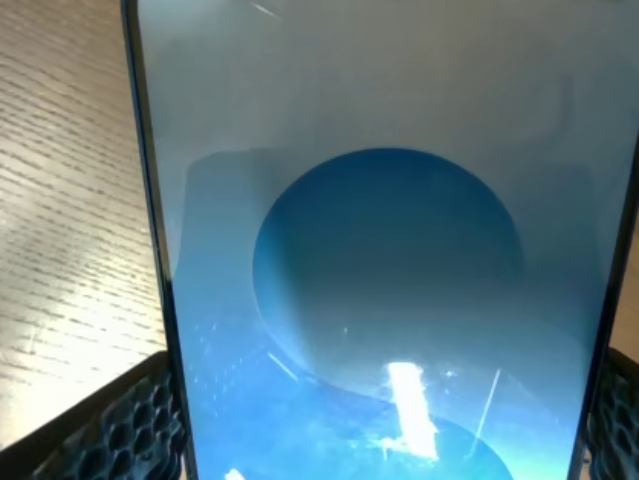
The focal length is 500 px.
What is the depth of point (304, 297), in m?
0.08
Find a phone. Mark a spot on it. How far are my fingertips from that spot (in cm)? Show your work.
Where the fingertips would meet: at (370, 381), depth ≈ 9.5 cm
Phone: at (396, 89), depth ≈ 7.1 cm
Ahead = object depth − fingertip depth = 7.1 − 9.5 = -2.4 cm
Right of the fingertips ≈ 0.4 cm
Down from the fingertips ≈ -5.0 cm
Distance = √(ahead² + right² + down²) = √((-2.4)² + 0.4² + (-5.0)²) = 5.6 cm
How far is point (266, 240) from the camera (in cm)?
7.9
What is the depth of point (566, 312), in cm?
8.2
